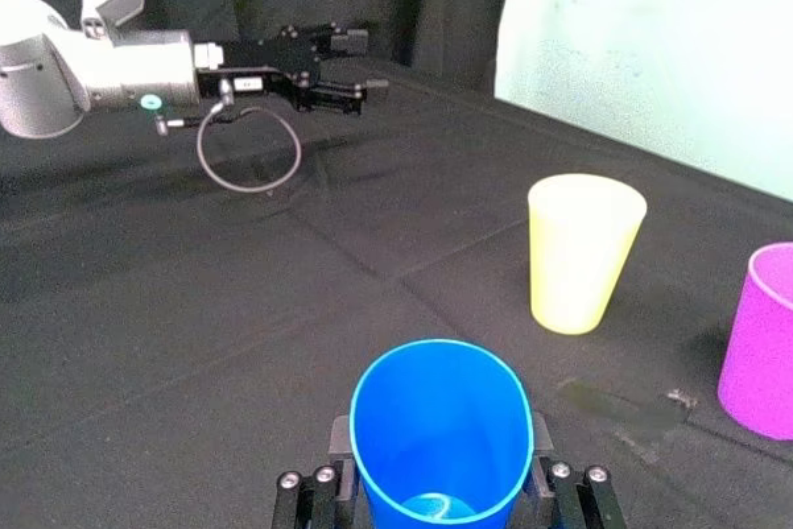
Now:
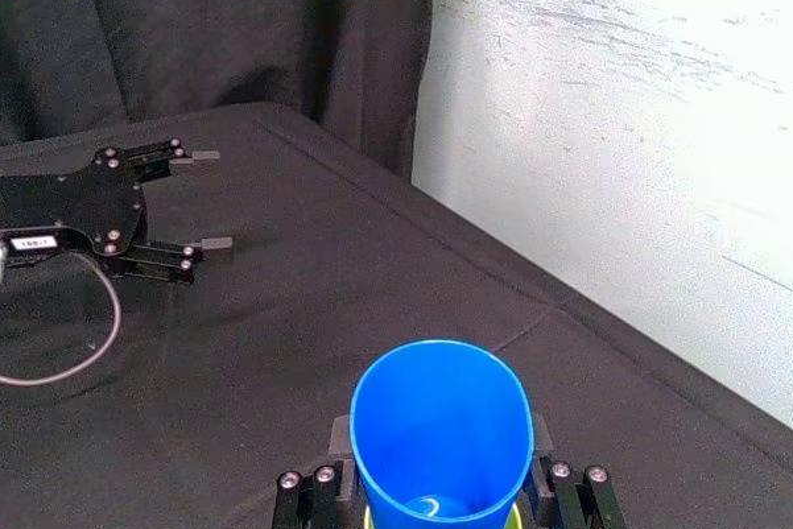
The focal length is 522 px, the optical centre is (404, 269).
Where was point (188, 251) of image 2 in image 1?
[357, 87]
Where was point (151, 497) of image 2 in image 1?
[340, 264]
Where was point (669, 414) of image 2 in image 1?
[750, 218]
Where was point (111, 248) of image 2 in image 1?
[304, 83]
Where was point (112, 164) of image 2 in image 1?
[294, 35]
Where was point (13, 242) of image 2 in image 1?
[235, 82]
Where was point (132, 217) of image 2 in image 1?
[314, 66]
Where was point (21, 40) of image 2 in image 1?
[172, 4]
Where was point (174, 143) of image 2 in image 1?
[334, 24]
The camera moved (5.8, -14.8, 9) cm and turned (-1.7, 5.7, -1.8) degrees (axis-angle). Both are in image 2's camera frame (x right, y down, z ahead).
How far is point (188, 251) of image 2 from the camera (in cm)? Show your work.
In image 1: (357, 87)
Lens distortion: small
With the camera's turn undone = (357, 87) rotated by (1.7, -5.7, 1.8) degrees = (309, 65)
Parallax in y = 65 − 251 = -186 px
Pixels from centre = 65 − 269 = -204 px
Depth = (focal length × move down − pixels from centre × move ahead) ÷ parallax = (522 × (-14.8) − (-204) × 9) ÷ (-186) = (-7725.6 − (-1836)) ÷ (-186) = -5889.6 ÷ (-186) = 31.7 cm
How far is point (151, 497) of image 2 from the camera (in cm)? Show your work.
In image 1: (340, 264)
Lens distortion: small
With the camera's turn undone = (340, 264) rotated by (1.7, -5.7, 1.8) degrees = (287, 245)
Parallax in y = 245 − 497 = -252 px
Pixels from centre = 245 − 269 = -24 px
Depth = (focal length × move down − pixels from centre × move ahead) ÷ parallax = (522 × (-14.8) − (-24) × 9) ÷ (-252) = (-7725.6 − (-216)) ÷ (-252) = -7509.6 ÷ (-252) = 29.8 cm
